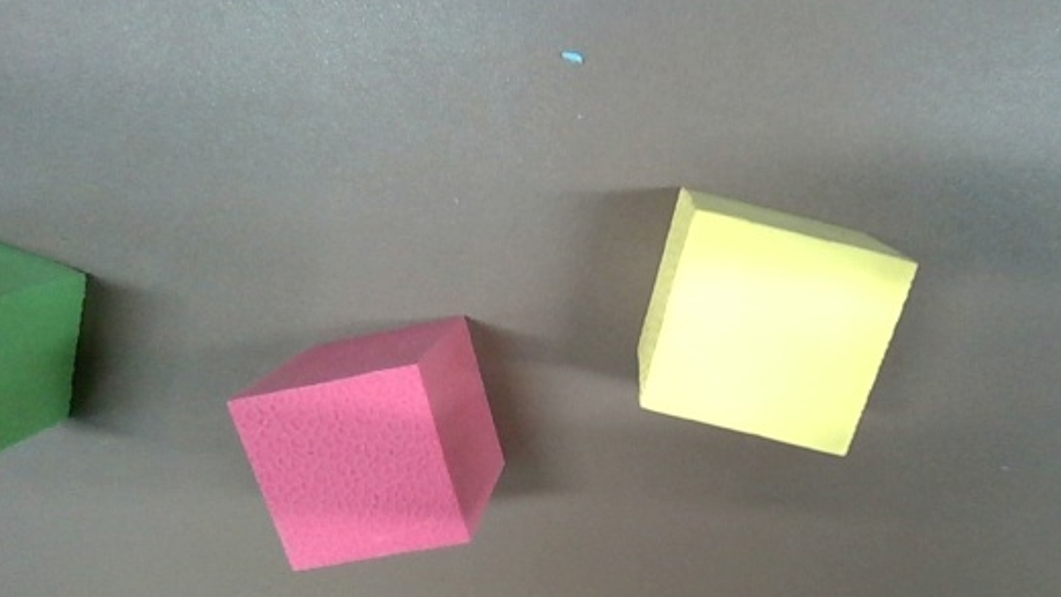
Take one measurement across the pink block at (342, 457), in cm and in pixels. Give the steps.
Physical size: about 8.0 cm
Opposite edges: (257, 480), (491, 418)
Size in pixels = sqrt((491 - 257)^2 + (480 - 418)^2) = 242 px
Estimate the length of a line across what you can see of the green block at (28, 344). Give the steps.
Physical size: about 6.3 cm
Opposite edges: (28, 255), (28, 435)
Size in pixels = 435 - 255 = 180 px
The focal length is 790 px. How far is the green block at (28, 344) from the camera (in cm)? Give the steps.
Distance from the camera = focal length * physical size / size in pixels = 790 * 6.3 / 180 = 27.6 cm
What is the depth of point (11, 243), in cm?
27.6
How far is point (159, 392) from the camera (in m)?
0.295
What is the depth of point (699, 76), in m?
0.255
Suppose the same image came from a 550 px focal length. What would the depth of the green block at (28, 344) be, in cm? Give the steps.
Distance from the camera = focal length * physical size / size in pixels = 550 * 6.3 / 180 = 19.2 cm
